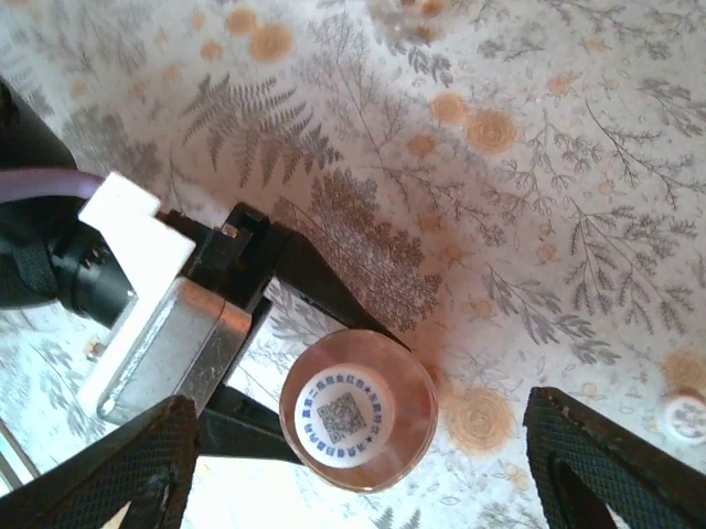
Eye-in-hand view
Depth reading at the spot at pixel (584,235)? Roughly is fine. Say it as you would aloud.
thirty-two centimetres

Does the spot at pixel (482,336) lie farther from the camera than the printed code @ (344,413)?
yes

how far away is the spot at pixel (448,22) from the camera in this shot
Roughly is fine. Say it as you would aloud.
thirty-seven centimetres

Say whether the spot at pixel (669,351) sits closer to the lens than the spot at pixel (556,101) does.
yes

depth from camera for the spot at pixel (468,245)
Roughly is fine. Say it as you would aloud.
thirty-two centimetres

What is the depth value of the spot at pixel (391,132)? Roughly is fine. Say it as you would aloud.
thirty-five centimetres

